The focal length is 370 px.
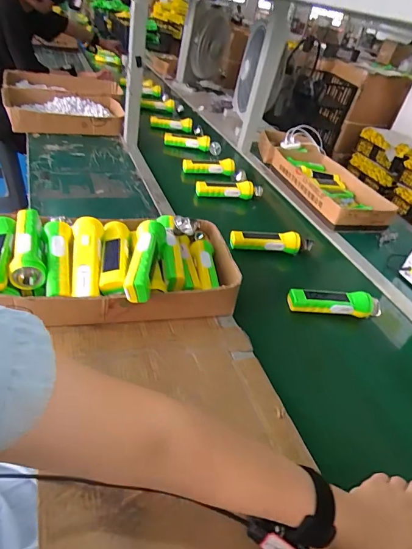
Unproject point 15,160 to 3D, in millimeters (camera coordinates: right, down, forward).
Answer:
(-834, -497, 1613)

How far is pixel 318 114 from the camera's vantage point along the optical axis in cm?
223.7

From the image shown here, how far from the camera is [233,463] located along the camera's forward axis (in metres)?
0.338

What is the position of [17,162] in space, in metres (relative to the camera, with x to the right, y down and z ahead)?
(-0.815, -0.485, 1.598)

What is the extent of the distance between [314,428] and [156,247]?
46.6cm

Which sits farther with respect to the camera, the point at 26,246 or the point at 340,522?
the point at 26,246

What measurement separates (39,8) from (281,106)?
118.3cm

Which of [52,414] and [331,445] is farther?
[331,445]

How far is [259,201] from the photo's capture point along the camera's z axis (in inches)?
43.69

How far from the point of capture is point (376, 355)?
2.639 ft

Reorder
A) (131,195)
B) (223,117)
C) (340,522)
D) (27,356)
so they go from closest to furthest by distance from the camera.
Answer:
(27,356), (340,522), (131,195), (223,117)

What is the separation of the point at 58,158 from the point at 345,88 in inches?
71.48

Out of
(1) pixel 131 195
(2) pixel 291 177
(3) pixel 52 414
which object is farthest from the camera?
(2) pixel 291 177

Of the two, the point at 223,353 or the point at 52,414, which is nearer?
the point at 52,414

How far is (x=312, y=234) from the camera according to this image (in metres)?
1.033

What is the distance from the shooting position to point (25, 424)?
9.52 inches

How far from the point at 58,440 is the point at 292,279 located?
68.7cm

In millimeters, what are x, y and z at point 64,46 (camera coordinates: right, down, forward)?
(-740, -1193, 1926)

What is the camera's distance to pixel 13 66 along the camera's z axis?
135.8 cm

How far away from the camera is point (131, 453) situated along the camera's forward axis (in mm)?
317

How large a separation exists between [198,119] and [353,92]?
1.050 m

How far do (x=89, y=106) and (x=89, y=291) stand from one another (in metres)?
0.946

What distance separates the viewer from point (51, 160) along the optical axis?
40.11 inches
